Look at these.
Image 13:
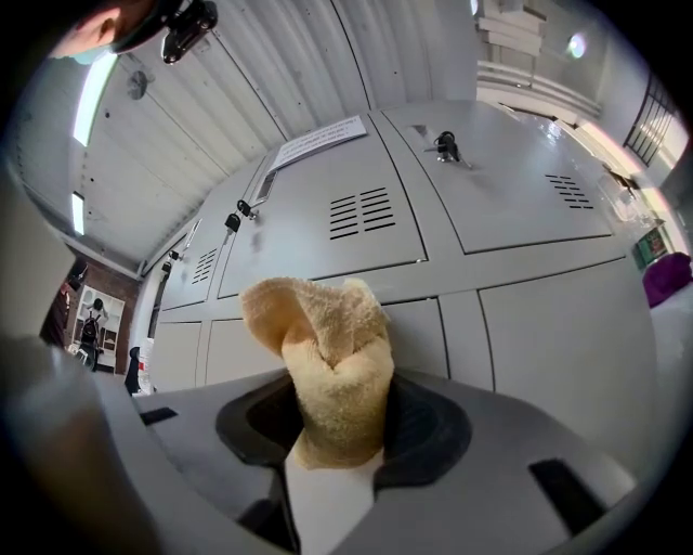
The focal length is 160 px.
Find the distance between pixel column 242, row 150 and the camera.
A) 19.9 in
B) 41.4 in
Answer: B) 41.4 in
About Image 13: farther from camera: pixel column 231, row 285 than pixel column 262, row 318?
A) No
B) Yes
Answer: B) Yes
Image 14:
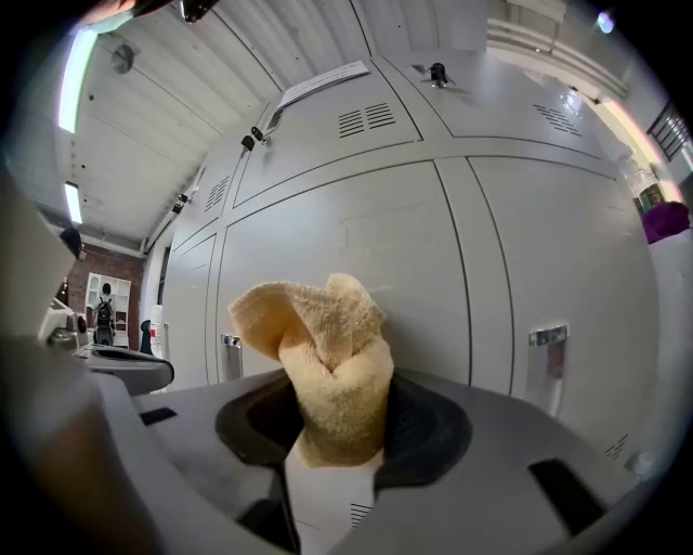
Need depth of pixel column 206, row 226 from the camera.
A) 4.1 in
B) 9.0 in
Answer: B) 9.0 in
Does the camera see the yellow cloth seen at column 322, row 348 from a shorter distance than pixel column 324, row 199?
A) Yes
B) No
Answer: A) Yes
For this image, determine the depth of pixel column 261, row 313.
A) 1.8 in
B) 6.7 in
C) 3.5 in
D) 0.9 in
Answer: C) 3.5 in
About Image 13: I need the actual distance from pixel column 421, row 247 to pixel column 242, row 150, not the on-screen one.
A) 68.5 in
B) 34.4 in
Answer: A) 68.5 in
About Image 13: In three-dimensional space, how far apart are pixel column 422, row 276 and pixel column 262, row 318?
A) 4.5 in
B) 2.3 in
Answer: A) 4.5 in
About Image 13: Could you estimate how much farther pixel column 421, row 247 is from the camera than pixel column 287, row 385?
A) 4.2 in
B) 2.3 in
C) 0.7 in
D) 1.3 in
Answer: B) 2.3 in
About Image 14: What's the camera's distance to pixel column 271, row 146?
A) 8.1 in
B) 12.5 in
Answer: A) 8.1 in
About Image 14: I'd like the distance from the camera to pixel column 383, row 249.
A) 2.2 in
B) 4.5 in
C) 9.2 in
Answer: B) 4.5 in
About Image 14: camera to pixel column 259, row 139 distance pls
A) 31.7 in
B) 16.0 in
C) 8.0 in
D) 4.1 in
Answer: C) 8.0 in
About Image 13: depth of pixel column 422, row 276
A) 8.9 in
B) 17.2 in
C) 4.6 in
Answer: C) 4.6 in
